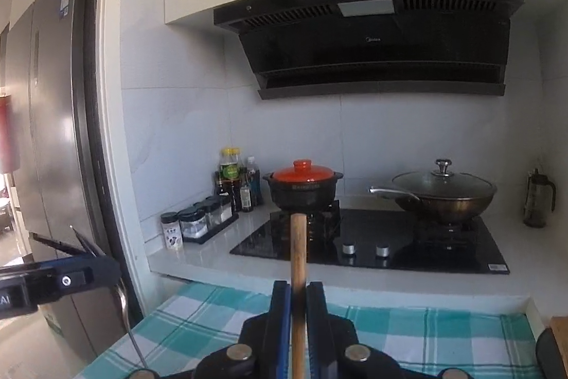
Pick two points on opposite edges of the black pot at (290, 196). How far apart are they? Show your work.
Real size: about 19.9 cm
Edges: (270, 193), (335, 191)
Apparent size = sqrt((335 - 270)^2 + (193 - 191)^2) = 65 px
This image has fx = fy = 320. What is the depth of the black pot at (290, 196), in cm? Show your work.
Depth = focal length * real size / apparent size = 320 * 19.9 / 65 = 98.0 cm
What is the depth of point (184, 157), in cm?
104.7
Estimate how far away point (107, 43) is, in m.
0.67
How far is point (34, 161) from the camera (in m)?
0.97
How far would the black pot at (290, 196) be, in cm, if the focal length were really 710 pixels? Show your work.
Depth = focal length * real size / apparent size = 710 * 19.9 / 65 = 217.4 cm
